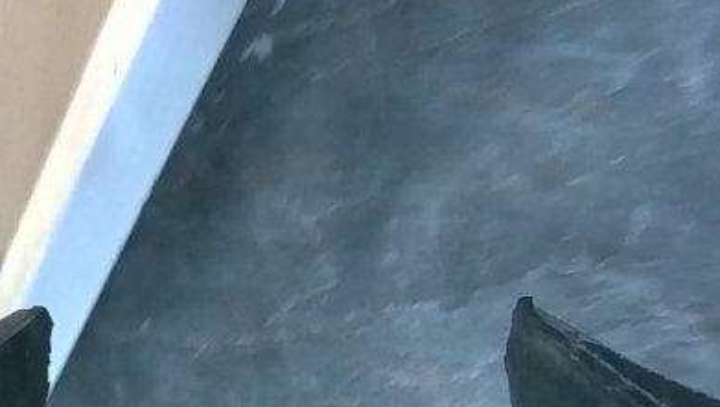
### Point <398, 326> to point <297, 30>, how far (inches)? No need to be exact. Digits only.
4

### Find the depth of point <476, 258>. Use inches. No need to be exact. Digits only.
10

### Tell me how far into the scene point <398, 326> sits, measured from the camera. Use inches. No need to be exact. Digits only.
11

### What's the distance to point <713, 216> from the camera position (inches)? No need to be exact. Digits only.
9

